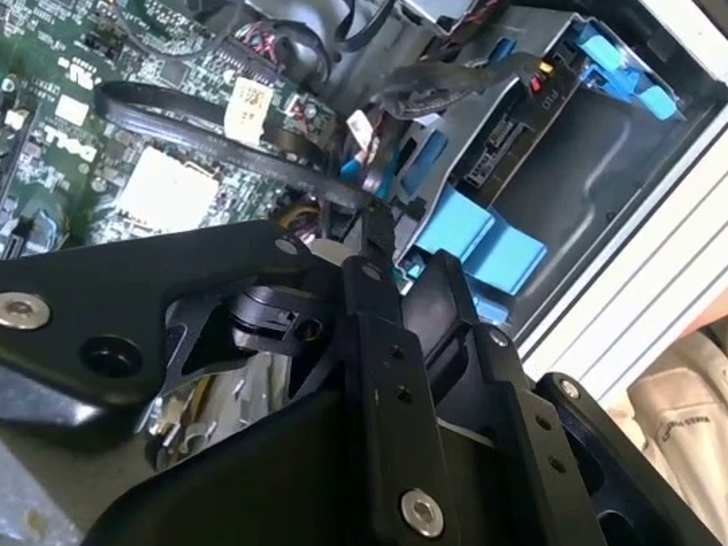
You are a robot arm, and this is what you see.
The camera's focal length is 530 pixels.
the spot at <469, 120> camera range:
0.21 metres
the spot at <717, 223> depth value:
0.42 metres
nearest pick (the spot at <85, 144>, the spot at <615, 94>):
the spot at <615, 94>
distance from camera to the spot at <434, 381>:
0.12 metres
camera-to-spot at <309, 427> distance:
0.08 metres
